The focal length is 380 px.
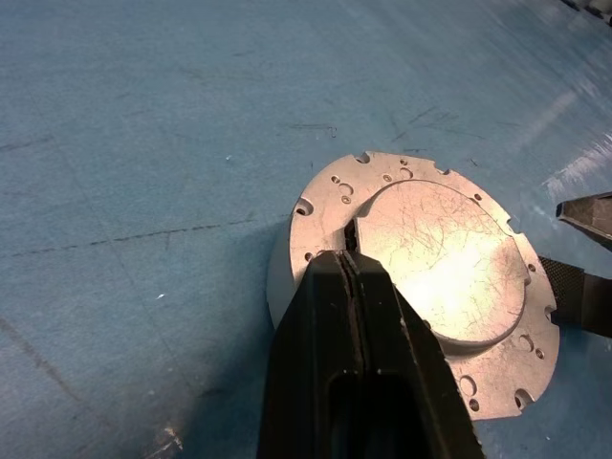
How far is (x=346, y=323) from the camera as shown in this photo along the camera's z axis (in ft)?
0.23

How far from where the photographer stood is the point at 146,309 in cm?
11.9

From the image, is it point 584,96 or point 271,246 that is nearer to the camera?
point 271,246

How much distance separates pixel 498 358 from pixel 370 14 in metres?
0.30

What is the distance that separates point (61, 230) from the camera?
12.2 cm

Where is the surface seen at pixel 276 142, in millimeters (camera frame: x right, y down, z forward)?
(-15, -43, 185)

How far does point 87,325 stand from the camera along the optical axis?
0.11 meters

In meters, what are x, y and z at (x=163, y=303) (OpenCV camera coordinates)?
(-0.047, 0.024, 0.122)

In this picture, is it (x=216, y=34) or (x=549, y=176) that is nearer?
(x=216, y=34)

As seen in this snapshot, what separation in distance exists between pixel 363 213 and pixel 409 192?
0.02 meters

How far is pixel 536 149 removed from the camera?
29.0 centimetres

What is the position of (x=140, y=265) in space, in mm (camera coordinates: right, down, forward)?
(-56, 12, 126)

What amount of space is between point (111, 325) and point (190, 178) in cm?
6.6

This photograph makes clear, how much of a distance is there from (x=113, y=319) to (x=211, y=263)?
0.121 feet

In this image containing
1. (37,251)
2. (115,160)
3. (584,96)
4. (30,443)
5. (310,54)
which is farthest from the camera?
(584,96)

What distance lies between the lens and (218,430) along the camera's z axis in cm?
10.8

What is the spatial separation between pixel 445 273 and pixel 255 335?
65mm

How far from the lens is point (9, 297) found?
0.11m

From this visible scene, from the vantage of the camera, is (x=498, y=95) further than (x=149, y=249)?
Yes

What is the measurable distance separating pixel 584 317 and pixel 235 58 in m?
0.22

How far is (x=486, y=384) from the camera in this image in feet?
0.35

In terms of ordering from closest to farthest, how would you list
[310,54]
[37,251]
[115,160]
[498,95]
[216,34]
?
[37,251]
[115,160]
[216,34]
[310,54]
[498,95]

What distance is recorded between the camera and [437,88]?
0.28 meters
